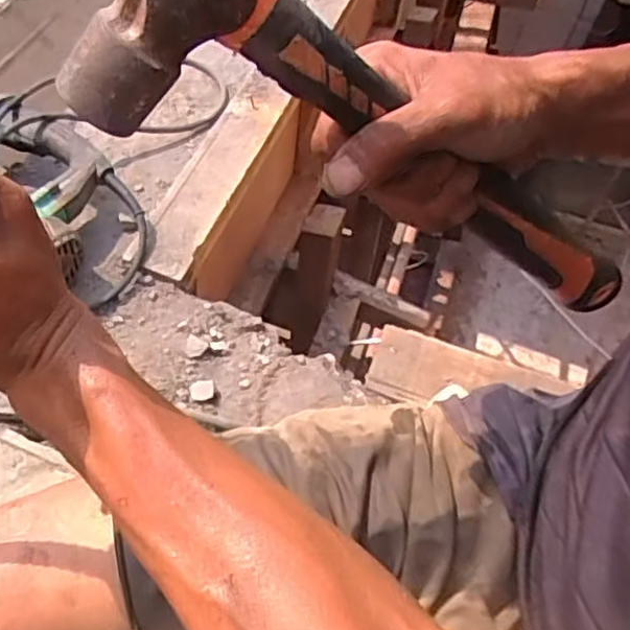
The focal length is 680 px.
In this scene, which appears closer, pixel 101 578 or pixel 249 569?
pixel 249 569

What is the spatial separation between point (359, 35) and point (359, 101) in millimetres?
1367

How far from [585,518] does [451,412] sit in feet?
0.515

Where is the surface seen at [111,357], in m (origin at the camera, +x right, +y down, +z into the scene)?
(-0.094, 0.020, 0.306)

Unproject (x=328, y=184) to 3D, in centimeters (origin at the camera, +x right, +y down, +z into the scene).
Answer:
(0.5, -5.9, 30.8)

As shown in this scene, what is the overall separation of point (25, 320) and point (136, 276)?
404mm

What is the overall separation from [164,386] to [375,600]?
0.383 metres

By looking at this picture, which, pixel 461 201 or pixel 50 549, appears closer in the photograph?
pixel 461 201

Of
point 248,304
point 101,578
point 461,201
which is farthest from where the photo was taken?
point 248,304

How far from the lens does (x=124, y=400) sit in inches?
11.63

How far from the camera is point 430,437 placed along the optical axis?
1.599 feet

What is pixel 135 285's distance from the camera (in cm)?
68.5

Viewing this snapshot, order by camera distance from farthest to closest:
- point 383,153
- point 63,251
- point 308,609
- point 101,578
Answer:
point 63,251 > point 101,578 > point 383,153 > point 308,609

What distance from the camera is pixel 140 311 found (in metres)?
0.674

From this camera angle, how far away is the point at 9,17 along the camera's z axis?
105.1 cm

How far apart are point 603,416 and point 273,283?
2.669 ft

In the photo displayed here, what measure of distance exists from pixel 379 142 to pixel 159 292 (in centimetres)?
43.5

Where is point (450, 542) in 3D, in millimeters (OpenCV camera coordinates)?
(76, 132, 437)

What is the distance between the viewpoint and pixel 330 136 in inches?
12.51

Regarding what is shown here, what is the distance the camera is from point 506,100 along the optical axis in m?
0.312

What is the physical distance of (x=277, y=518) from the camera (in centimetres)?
29.0

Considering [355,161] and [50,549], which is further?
[50,549]

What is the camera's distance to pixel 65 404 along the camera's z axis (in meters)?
0.300
